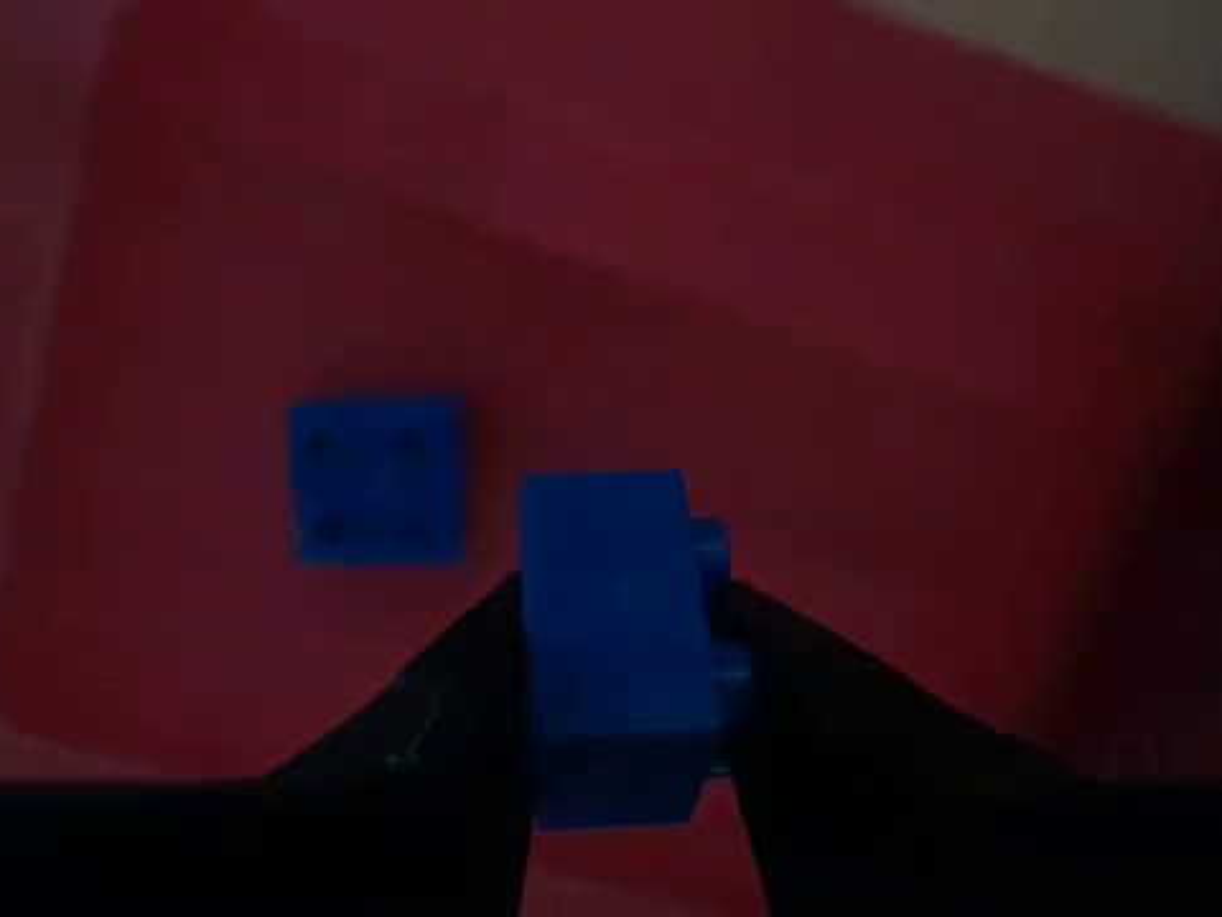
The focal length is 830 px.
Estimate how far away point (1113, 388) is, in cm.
18.1
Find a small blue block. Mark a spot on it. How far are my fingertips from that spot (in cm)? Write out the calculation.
Where the fingertips would meet: pixel (636, 605), depth: about 10.9 cm
Small blue block: pixel (612, 650), depth: about 8.6 cm
Ahead = object depth - fingertip depth = 8.6 - 10.9 = -2.3 cm
Right of the fingertips: about -0.5 cm
Down from the fingertips: about 0.1 cm
Distance = sqrt(ahead^2 + right^2 + down^2) = sqrt((-2.3)^2 + (-0.5)^2 + 0.1^2) = 2.4 cm
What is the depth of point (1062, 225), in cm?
17.5
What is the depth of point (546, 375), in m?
0.178
